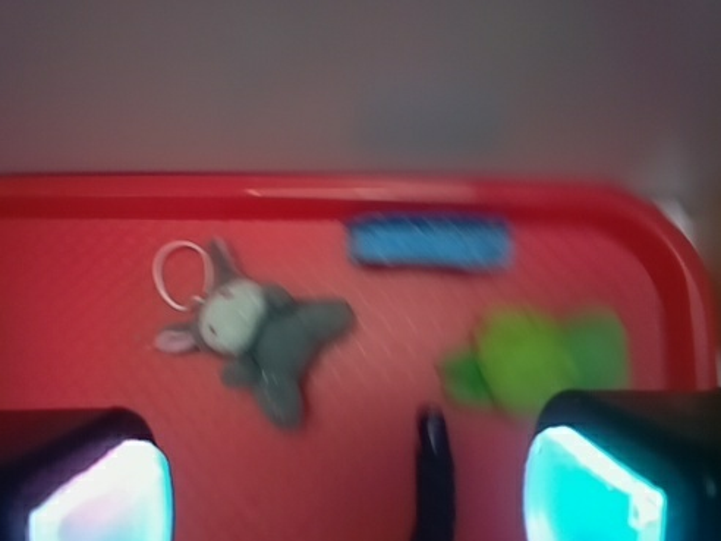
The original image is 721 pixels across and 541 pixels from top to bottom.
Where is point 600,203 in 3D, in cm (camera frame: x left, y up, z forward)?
(-11.1, 3.1, 22.7)

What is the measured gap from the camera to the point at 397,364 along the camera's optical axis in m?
0.225

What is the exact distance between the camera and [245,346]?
8.44 inches

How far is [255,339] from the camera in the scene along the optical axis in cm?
21.4

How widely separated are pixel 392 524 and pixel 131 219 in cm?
19.2

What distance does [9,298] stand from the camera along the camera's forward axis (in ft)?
0.753

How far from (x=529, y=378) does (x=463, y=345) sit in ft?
0.104

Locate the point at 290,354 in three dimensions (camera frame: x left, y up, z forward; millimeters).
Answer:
(31, -37, 214)

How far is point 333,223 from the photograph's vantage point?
23.6 centimetres

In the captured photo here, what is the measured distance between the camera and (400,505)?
0.216 m

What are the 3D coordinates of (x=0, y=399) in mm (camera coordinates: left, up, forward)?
(179, -65, 221)

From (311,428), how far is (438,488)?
0.203 feet

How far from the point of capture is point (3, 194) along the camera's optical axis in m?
0.225

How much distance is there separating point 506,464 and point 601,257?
0.106 meters

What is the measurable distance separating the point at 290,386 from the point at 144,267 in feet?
0.310

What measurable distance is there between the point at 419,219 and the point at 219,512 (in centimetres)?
16.3

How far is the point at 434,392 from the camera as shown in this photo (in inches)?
8.78

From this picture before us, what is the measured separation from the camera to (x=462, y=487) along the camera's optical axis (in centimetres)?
21.7
